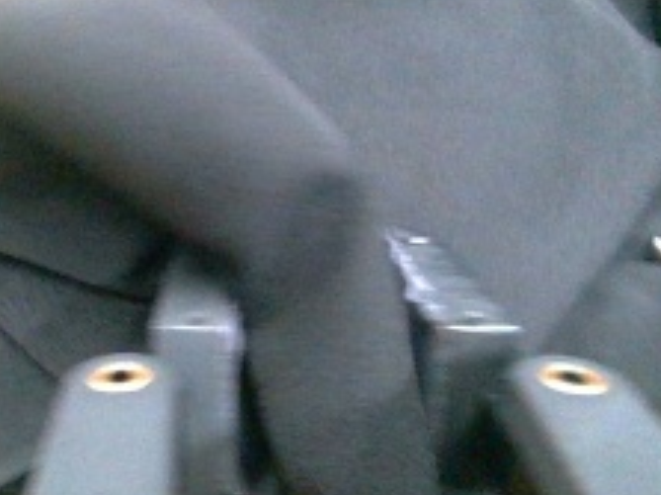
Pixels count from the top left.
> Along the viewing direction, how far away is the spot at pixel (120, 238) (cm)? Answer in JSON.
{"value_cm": 9.5}
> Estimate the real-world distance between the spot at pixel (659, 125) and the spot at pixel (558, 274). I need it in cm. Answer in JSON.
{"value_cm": 7.0}
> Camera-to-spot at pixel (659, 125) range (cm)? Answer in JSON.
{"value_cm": 18.8}
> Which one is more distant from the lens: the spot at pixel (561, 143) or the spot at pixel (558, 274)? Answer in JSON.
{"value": "spot at pixel (561, 143)"}
